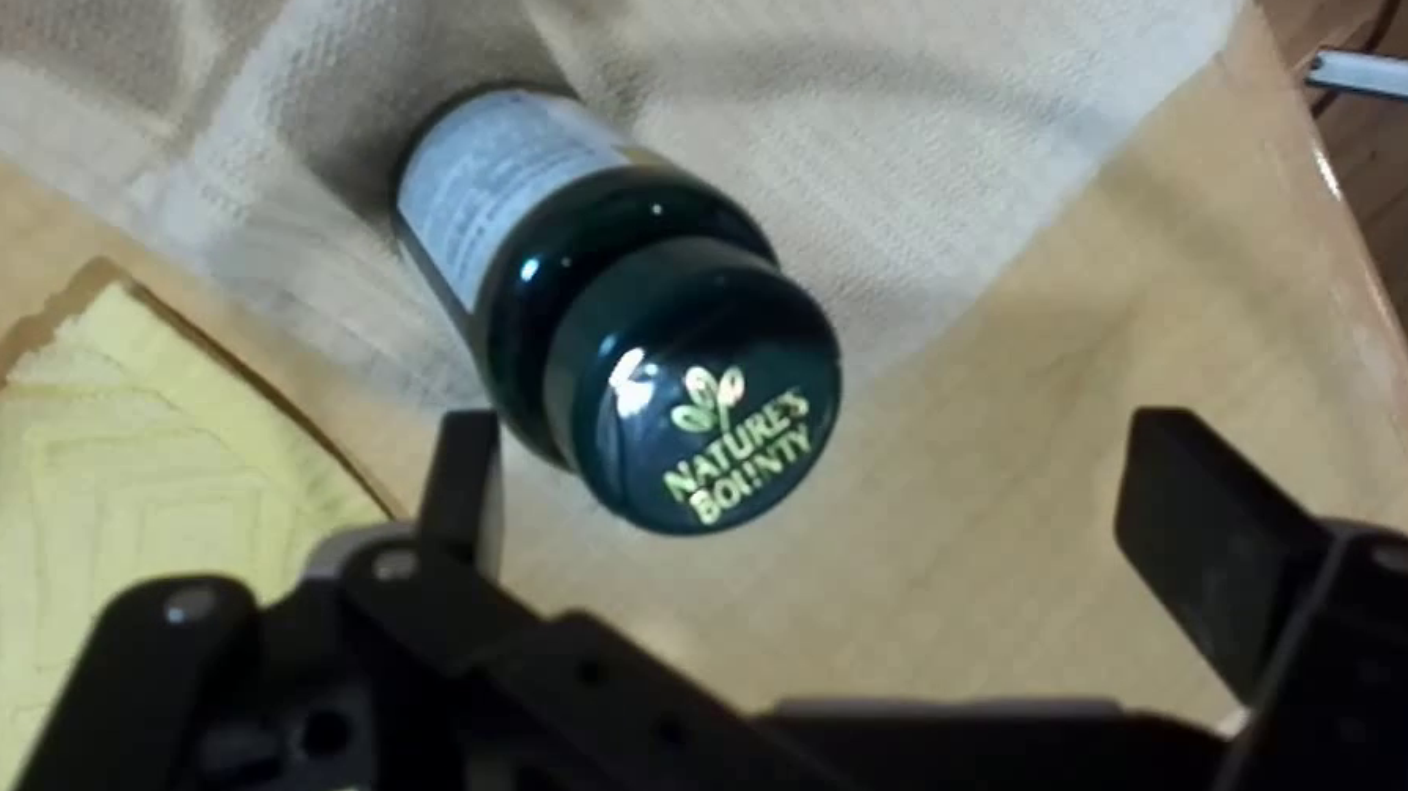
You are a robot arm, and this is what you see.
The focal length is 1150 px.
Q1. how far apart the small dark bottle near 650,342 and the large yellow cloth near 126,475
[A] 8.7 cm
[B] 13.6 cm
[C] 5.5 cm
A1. [B] 13.6 cm

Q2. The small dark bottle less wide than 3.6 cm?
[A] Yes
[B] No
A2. [B] No

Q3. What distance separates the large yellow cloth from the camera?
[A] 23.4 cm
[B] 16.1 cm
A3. [A] 23.4 cm

